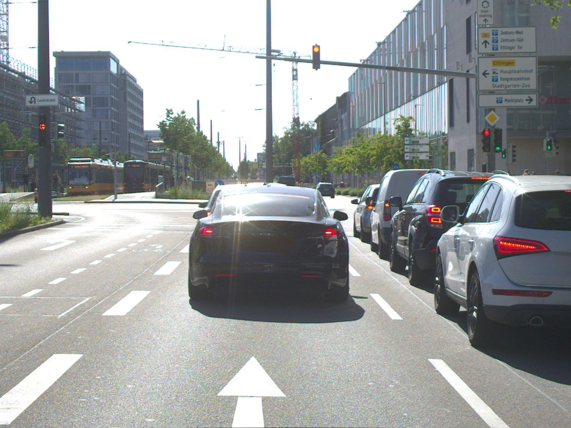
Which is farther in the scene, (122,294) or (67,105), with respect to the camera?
(67,105)

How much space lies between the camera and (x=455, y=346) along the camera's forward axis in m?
11.5

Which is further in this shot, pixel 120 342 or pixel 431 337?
pixel 431 337

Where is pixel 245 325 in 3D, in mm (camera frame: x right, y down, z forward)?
(-417, 1145, 12690)

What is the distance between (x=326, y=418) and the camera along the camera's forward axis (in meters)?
7.81

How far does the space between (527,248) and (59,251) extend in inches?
583

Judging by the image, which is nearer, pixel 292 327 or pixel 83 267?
pixel 292 327

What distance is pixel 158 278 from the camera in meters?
18.5

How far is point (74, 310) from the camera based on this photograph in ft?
45.7

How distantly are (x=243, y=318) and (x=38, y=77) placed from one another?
98.4ft

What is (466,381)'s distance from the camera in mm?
9468

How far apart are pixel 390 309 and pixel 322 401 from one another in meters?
6.17

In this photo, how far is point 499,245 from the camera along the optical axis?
11.0m

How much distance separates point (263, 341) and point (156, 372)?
2.10m

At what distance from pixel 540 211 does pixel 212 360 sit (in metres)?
3.53

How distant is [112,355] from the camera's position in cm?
1044

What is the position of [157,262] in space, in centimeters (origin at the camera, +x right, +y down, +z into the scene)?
(-226, 86, 2167)

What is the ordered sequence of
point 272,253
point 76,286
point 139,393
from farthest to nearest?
point 76,286 → point 272,253 → point 139,393

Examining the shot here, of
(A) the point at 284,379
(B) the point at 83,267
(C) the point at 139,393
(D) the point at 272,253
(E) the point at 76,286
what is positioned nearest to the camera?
(C) the point at 139,393

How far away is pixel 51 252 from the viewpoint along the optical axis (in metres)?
24.0

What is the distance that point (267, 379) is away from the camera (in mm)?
9276

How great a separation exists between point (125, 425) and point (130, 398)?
3.12 feet

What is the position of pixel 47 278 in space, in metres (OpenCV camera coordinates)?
(-3.53, 0.95, 18.16)
